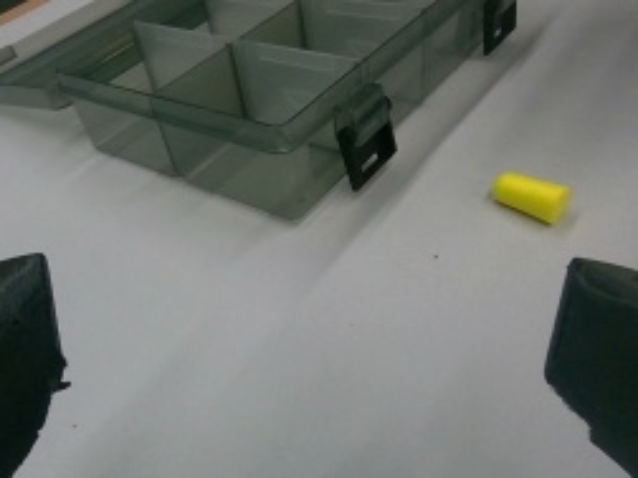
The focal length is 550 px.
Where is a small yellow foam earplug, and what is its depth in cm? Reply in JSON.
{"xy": [525, 193], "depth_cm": 18.5}
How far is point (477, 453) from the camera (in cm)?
13.8
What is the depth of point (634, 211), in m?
0.184
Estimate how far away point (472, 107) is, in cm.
24.1
